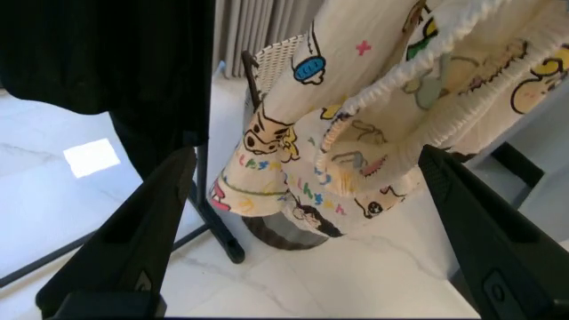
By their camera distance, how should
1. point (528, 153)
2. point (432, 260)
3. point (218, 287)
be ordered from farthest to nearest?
point (528, 153) → point (432, 260) → point (218, 287)

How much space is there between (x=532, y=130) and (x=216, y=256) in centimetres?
146.7

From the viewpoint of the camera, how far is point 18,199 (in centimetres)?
73.7

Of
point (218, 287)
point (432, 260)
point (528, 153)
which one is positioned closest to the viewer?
point (218, 287)

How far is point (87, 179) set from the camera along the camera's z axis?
32.17 inches

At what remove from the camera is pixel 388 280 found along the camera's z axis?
0.90 m

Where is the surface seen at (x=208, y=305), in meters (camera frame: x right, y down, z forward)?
(-0.185, 0.361, 0.720)

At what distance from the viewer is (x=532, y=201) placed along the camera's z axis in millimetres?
1071

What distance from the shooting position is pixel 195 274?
75.1 centimetres

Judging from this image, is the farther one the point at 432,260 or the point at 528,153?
the point at 528,153

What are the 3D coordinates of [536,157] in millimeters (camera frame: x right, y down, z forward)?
(1192, -14, 1353)

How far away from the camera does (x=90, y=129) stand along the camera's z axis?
2.989 ft

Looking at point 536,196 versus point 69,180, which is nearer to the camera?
point 69,180

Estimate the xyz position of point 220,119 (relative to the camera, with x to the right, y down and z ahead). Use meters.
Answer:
(-0.235, -0.155, 1.091)

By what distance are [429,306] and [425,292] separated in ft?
0.13

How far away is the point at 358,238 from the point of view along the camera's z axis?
95.5 cm

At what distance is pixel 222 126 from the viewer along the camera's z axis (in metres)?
1.08

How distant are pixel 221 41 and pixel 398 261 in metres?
1.04

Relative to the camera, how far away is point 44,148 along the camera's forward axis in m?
0.83

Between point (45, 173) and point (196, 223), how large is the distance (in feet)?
1.43

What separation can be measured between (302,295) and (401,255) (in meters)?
0.38

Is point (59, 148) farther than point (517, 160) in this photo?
No

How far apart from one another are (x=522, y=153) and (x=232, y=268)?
1.46 m
